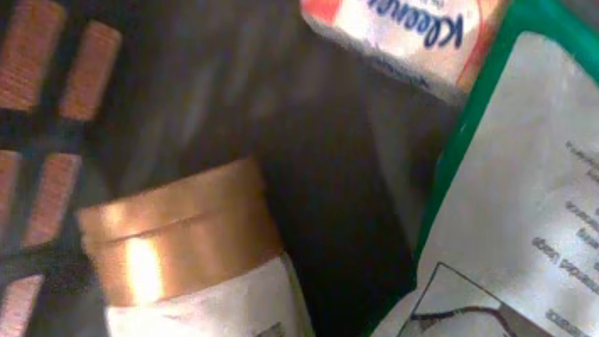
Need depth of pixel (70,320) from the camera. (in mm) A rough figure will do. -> 179 mm
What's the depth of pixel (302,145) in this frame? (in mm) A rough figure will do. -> 172 mm
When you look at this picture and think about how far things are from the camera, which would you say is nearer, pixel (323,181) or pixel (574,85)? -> pixel (574,85)
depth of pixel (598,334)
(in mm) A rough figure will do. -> 117 mm
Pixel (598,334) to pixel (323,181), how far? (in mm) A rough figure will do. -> 88 mm
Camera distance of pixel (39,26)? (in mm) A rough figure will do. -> 130 mm
